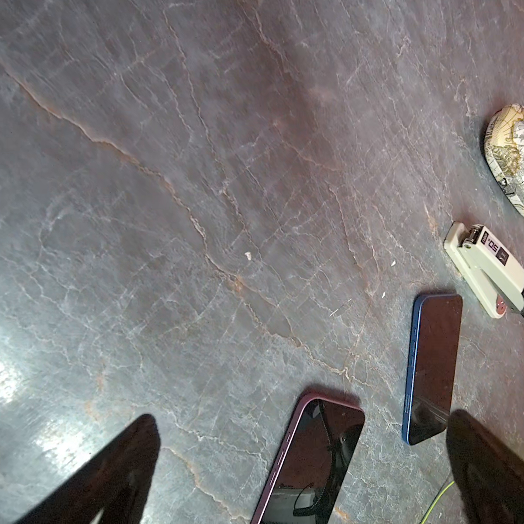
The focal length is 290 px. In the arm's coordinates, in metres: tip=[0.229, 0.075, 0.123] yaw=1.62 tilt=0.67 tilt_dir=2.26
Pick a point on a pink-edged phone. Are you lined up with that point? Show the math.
Pink-edged phone: at (313, 459)
Spot straight below the gripper: (211, 329)
Offset right in the picture ≈ 0.074 m
Offset up in the picture ≈ -0.110 m
Picture right, in the arm's axes = (cos(yaw), sin(yaw)) = (cos(1.62), sin(1.62)) = (-0.049, 0.999)
Picture up, in the arm's axes = (-sin(yaw), cos(yaw)) = (-0.999, -0.049)
Move = offset right × picture right + offset up × picture up = 0.074 × (-0.049, 0.999) + (-0.110) × (-0.999, -0.049) = (0.106, 0.079) m
Target = tip + move = (0.229, 0.075) + (0.106, 0.079) = (0.335, 0.154) m
Length of the move = √(0.106² + 0.079²) = 0.132 m
Lined up (within 0.02 m)? 0.132 ≥ 0.02, so no
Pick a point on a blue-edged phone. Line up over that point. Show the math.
Blue-edged phone: at (438, 310)
Spot straight below the gripper: (211, 329)
Offset right in the picture ≈ 0.226 m
Offset up in the picture ≈ -0.017 m, ignoring height (the point only appears above the landing spot because of the viewpoint)
Picture right, in the arm's axes = (cos(yaw), sin(yaw)) = (cos(1.62), sin(1.62)) = (-0.049, 0.999)
Picture up, in the arm's axes = (-sin(yaw), cos(yaw)) = (-0.999, -0.049)
Move = offset right × picture right + offset up × picture up = 0.226 × (-0.049, 0.999) + (-0.017) × (-0.999, -0.049) = (0.006, 0.227) m
Target = tip + move = (0.229, 0.075) + (0.006, 0.227) = (0.235, 0.302) m
Length of the move = √(0.006² + 0.227²) = 0.227 m
Lined up before moving (within 0.02 m)? 0.227 ≥ 0.02, so no
